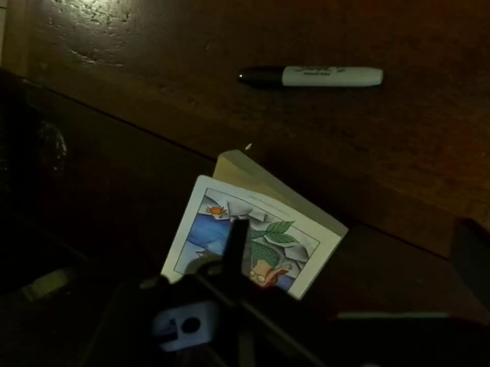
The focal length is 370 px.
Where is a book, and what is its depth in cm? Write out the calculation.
Location: (295, 235)
Edges: (188, 204), (309, 286)
Size in pixels = sqrt((309 - 188)^2 + (286 - 204)^2) = 146 px
Real size: about 13.5 cm
Depth = focal length * real size / size in pixels = 370 * 13.5 / 146 = 34.2 cm
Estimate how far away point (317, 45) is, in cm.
34.9
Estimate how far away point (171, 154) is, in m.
0.46
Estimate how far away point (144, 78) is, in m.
0.45
